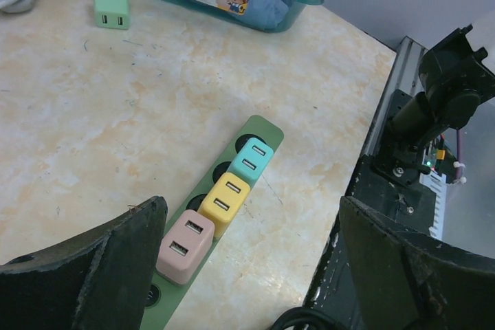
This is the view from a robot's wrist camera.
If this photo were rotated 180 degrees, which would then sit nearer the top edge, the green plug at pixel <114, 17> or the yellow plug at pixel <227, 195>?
the yellow plug
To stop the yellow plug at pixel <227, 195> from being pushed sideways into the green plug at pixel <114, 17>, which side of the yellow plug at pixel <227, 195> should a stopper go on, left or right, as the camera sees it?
left
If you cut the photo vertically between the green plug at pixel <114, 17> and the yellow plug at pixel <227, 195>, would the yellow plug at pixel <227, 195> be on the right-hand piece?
yes
